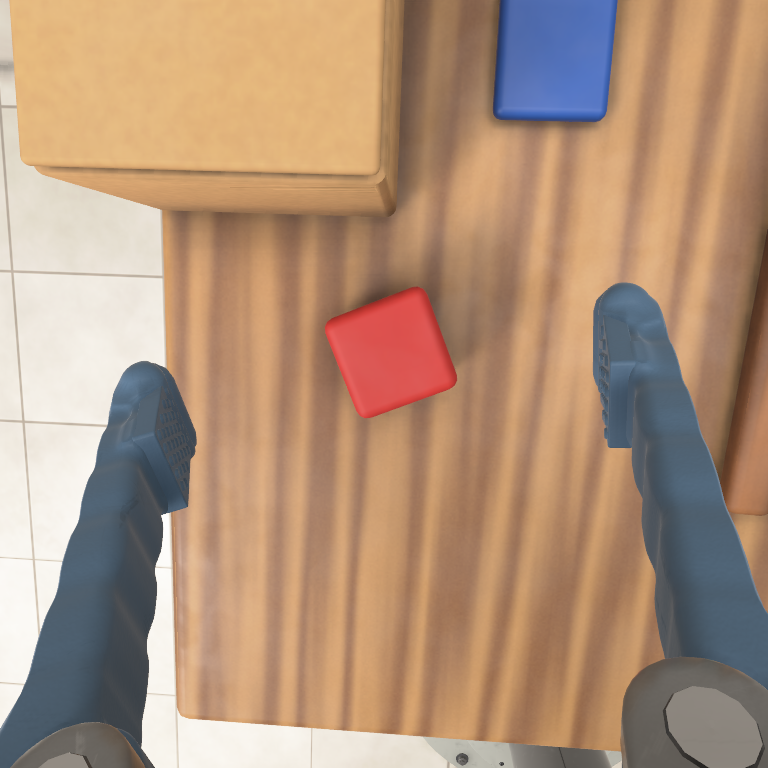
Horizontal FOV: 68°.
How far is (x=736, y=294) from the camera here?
0.323 m

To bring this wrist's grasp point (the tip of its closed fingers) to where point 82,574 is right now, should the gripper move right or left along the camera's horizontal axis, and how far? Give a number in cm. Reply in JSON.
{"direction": "left", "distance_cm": 5.5}

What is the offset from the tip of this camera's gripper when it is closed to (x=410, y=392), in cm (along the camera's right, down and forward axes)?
(1.4, 0.9, 11.0)

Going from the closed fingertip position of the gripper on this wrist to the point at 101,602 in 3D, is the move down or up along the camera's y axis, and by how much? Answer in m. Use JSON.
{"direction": "down", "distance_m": 0.043}

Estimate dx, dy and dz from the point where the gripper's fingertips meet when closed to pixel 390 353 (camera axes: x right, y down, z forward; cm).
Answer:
(0.4, -1.0, 10.7)

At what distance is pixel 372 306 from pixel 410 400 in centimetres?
5.1

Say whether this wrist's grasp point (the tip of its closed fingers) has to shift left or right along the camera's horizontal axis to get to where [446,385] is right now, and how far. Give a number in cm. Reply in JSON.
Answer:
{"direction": "right", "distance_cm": 3.2}

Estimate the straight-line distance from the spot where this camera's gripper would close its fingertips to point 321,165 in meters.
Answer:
0.084

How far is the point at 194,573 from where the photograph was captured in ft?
1.218

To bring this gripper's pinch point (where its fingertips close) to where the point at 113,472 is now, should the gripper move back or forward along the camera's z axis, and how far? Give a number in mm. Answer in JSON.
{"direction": "back", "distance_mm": 45}

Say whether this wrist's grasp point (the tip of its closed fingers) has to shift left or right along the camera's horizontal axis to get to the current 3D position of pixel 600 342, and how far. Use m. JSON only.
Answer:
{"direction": "right", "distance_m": 0.059}

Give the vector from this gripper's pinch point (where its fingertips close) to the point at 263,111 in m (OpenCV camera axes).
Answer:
(-0.043, -0.093, 0.029)

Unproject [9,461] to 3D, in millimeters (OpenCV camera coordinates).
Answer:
(-771, 160, 1177)

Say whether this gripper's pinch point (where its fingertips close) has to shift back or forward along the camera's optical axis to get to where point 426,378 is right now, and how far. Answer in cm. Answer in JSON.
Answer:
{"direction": "forward", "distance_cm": 10.8}

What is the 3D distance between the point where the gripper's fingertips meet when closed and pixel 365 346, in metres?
0.109

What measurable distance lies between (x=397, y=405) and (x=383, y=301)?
0.053m

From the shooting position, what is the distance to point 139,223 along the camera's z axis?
3.540 feet

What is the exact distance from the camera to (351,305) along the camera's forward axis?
1.102 feet

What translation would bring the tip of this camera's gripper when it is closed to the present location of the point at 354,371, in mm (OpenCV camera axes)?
(-15, -1, 110)

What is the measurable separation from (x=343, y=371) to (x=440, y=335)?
52mm
